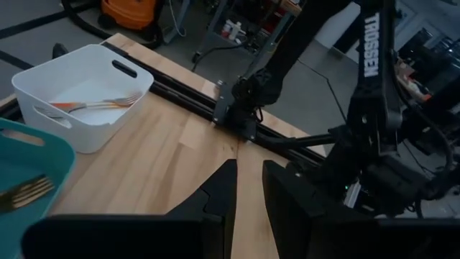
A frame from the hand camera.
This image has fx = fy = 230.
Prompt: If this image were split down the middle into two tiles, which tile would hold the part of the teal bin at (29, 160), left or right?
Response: Left.

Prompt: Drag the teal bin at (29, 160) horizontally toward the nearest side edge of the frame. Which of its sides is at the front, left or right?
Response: Left.

